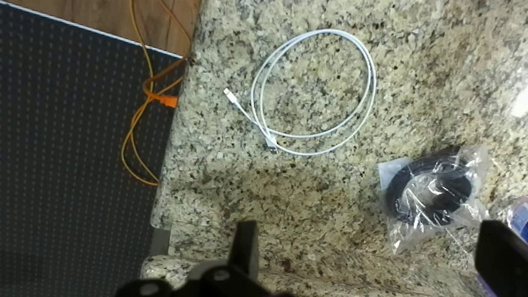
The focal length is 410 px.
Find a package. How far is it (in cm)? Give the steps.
Pixel: (431, 184)
Edges: (385, 208), (481, 187)
Span in the image = √((481 - 385)² + (208 - 187)²) = 98 px
True span ≈ 14.6 cm
Depth = focal length × true span / span in the image = 410 × 14.6 / 98 = 61.1 cm
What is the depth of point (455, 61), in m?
0.530
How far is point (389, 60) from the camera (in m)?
0.514
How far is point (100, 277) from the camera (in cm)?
170.0
